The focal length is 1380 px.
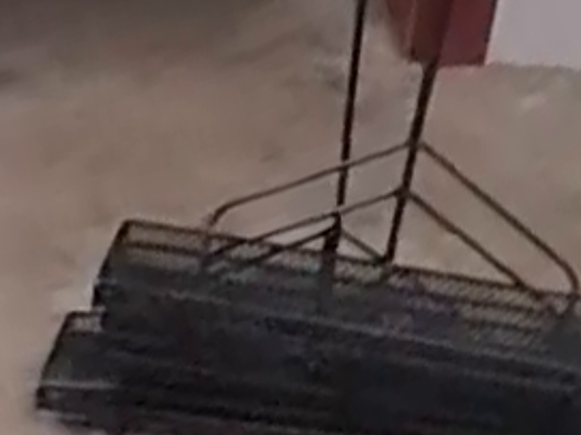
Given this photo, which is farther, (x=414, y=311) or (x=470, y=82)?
(x=470, y=82)

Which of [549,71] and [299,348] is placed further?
[549,71]

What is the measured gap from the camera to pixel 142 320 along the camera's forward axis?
1587 mm

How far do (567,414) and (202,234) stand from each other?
1.491 feet

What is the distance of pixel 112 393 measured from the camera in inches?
63.26

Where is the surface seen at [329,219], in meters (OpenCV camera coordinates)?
(0.044, 0.002, 1.577)

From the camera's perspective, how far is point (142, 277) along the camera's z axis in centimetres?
157.0

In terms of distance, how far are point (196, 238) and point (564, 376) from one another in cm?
43.9

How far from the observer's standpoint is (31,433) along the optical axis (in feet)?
5.32

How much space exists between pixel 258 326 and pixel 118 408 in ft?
0.63

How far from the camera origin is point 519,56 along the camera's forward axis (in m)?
2.50

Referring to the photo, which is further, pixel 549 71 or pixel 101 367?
pixel 549 71

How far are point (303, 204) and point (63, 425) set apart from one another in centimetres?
38.1

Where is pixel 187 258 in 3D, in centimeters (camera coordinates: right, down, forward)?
(-11.7, 4.6, 158.0)

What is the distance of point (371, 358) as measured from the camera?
1.55m

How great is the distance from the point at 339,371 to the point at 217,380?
0.14m

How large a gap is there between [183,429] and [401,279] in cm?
30.6

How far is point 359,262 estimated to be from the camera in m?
1.57

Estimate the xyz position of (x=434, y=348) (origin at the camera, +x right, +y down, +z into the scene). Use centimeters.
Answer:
(15.9, 14.5, 153.3)

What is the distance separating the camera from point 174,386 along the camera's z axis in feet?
5.22

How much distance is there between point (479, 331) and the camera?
1572 mm
